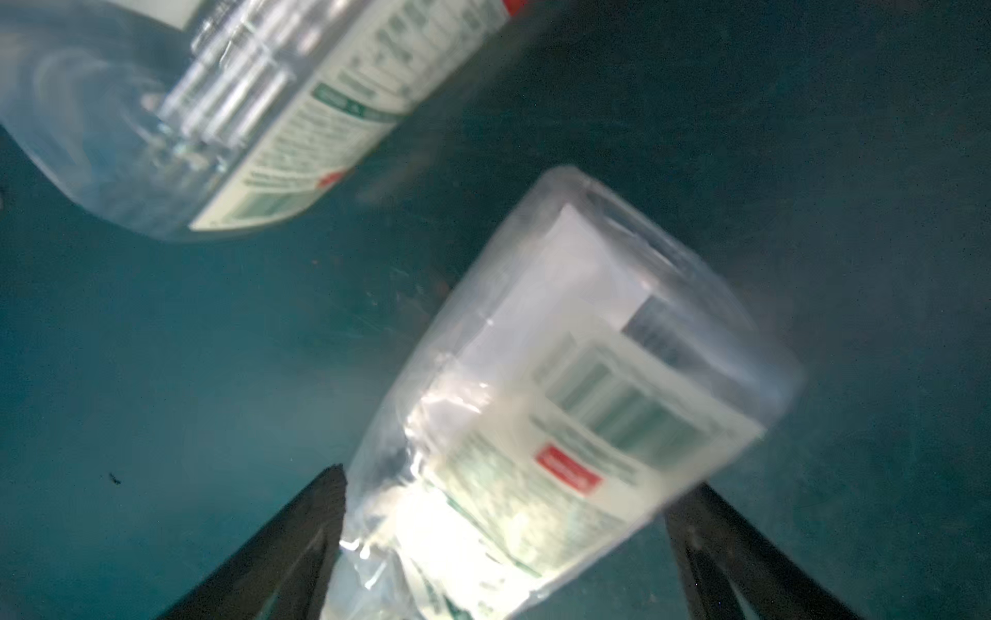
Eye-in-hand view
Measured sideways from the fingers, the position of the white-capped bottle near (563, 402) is 12 mm to the right.
